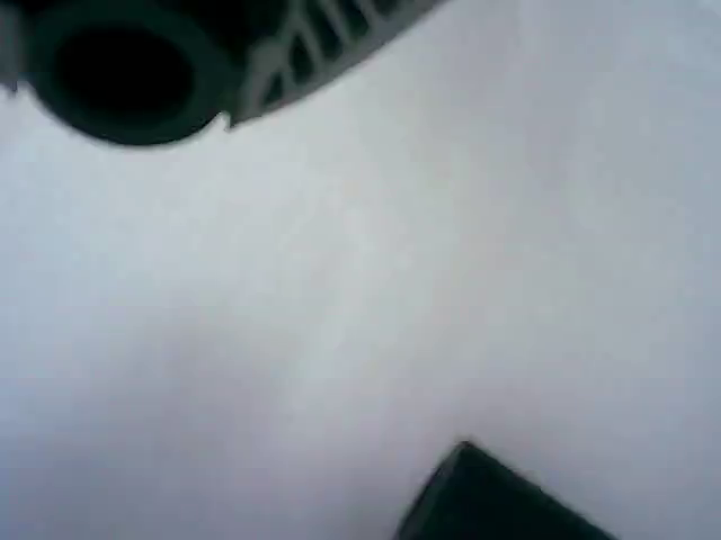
Give me the range from the camera to the spot at (x=416, y=487).
A. 0.97m B. 0.23m C. 0.48m
Answer: B.
Tell me how far into the scene the spot at (x=172, y=297) sits, measured from the camera.
A. 0.33m B. 0.19m C. 0.11m D. 0.07m
Answer: B.
Depth reading at the spot at (x=89, y=221)?
A. 0.18m B. 0.12m
Answer: A.
How distant is the spot at (x=252, y=131) from the spot at (x=89, y=221)?
A. 0.07m B. 0.04m
Answer: A.
